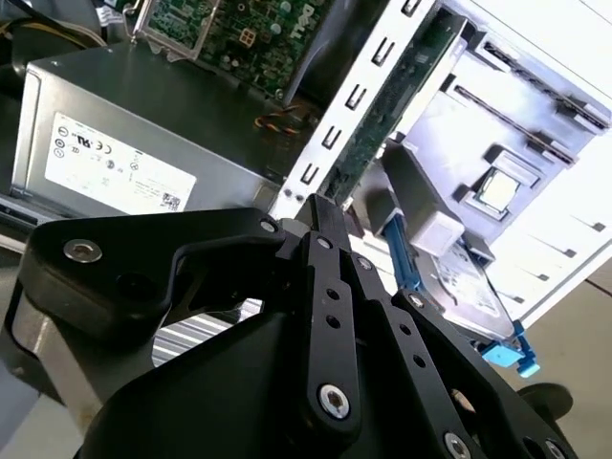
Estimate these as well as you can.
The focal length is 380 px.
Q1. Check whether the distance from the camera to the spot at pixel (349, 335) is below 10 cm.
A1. yep

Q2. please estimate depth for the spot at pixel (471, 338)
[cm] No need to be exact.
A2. 28 cm

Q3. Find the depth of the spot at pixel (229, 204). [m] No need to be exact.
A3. 0.22 m

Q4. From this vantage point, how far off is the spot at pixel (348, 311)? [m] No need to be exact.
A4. 0.09 m

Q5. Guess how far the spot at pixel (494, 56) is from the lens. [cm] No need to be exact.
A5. 30 cm

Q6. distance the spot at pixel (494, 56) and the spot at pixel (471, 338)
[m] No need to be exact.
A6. 0.22 m

